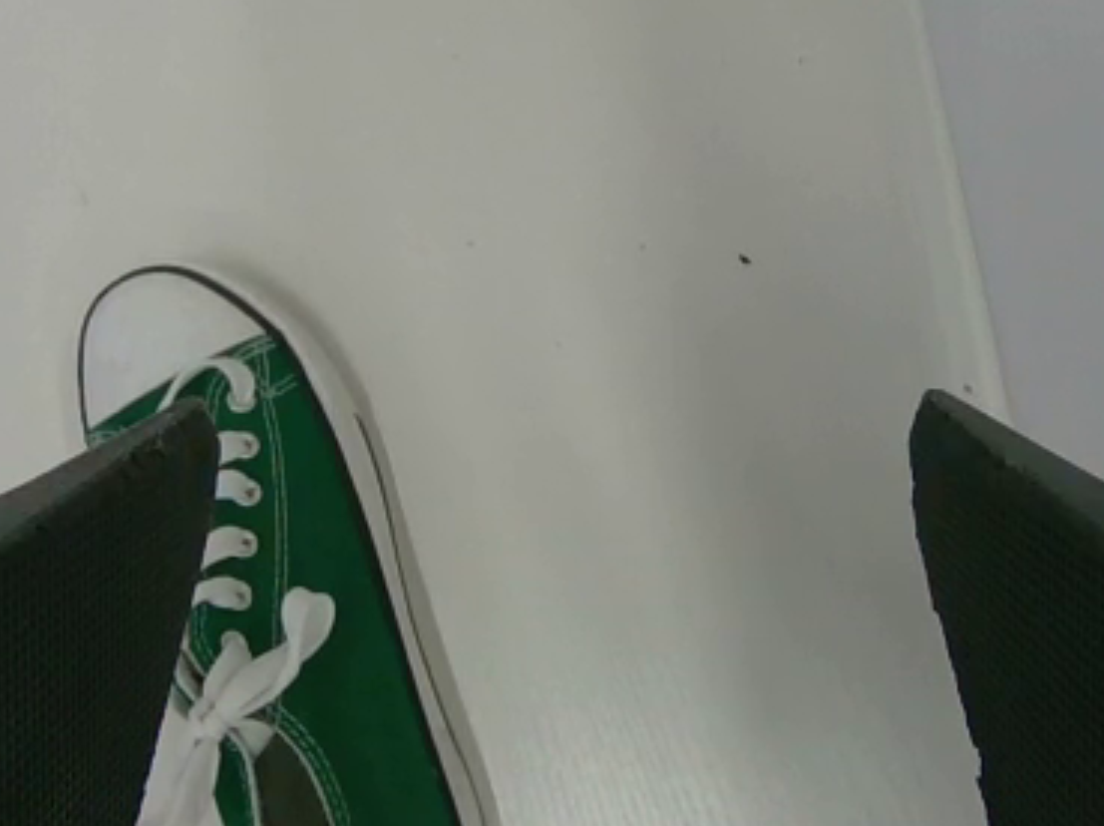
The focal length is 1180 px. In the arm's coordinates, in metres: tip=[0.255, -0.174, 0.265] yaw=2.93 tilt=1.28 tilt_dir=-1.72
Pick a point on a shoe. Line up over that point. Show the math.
Shoe: pixel (333, 761)
Spot straight below the gripper: (728, 625)
Gap right in the image ≈ -0.112 m
Gap up in the image ≈ -0.041 m
Image right, in the arm's axes = (cos(yaw), sin(yaw)) = (cos(2.93), sin(2.93)) = (-0.978, 0.210)
Image up, in the arm's axes = (-sin(yaw), cos(yaw)) = (-0.210, -0.978)
Move = gap right · image right + gap up · image up = -0.112 · (-0.978, 0.210) + (-0.041) · (-0.210, -0.978) = (0.118, 0.017) m
Goal = tip + move = (0.255, -0.174) + (0.118, 0.017) = (0.373, -0.157) m
Distance to move = √(0.118² + 0.017²) = 0.119 m
Lined up already (within 0.02 m)? 0.119 ≥ 0.02, so no
